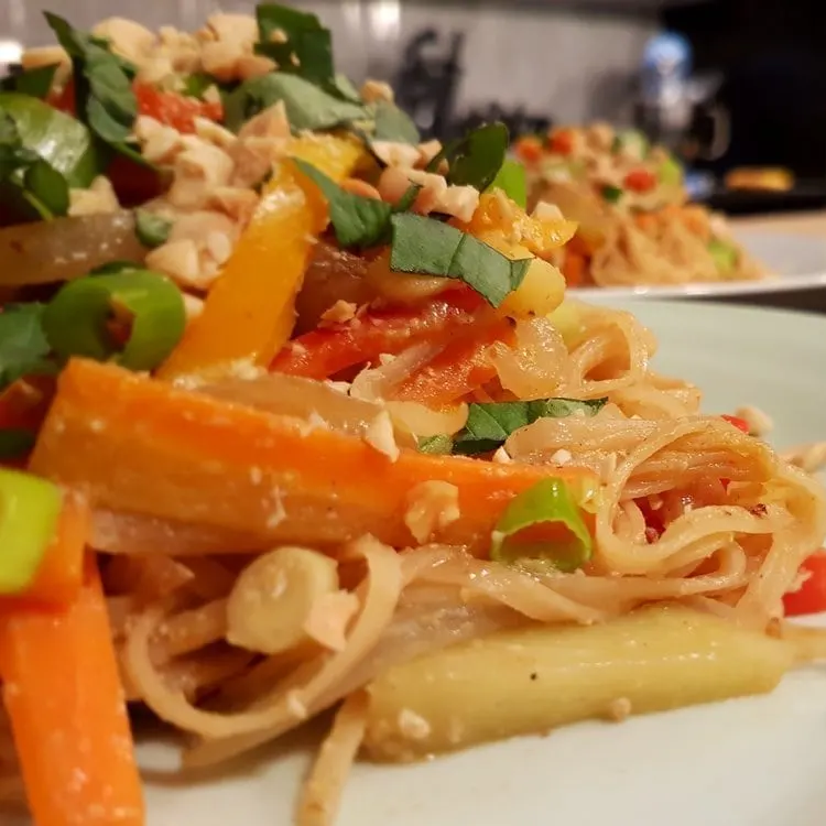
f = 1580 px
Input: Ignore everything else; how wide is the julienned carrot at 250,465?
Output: Side to side, the width of the julienned carrot at 250,465 is about 0.5 in.
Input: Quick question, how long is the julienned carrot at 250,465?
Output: The longest visible dimension of the julienned carrot at 250,465 is 2.2 in.
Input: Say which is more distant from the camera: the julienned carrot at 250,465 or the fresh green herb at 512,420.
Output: In this photo, of the julienned carrot at 250,465 and the fresh green herb at 512,420, the more distant one is the fresh green herb.
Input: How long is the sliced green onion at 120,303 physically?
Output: Physically, the sliced green onion at 120,303 is about 0.6 in in length.
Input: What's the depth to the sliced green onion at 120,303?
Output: The scene depth at the sliced green onion at 120,303 is 6.3 in.
